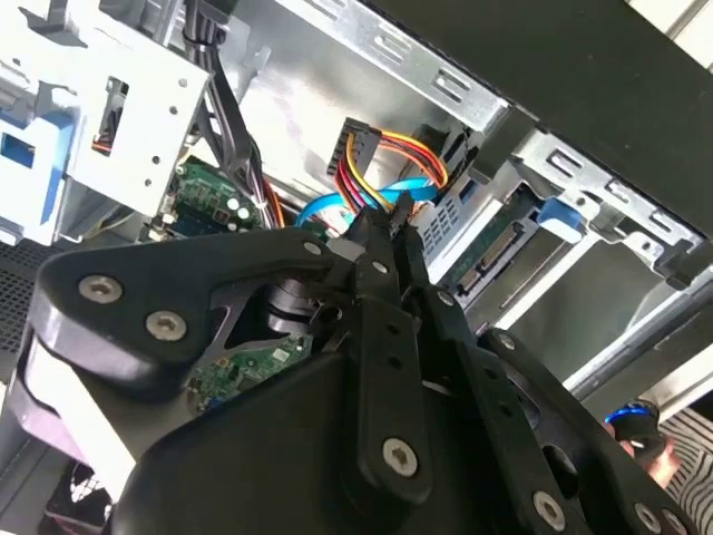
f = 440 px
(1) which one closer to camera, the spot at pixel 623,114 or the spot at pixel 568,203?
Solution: the spot at pixel 623,114
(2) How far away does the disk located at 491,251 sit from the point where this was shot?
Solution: 186mm
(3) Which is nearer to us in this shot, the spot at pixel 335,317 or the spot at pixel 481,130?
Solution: the spot at pixel 335,317
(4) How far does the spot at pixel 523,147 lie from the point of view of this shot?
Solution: 143mm
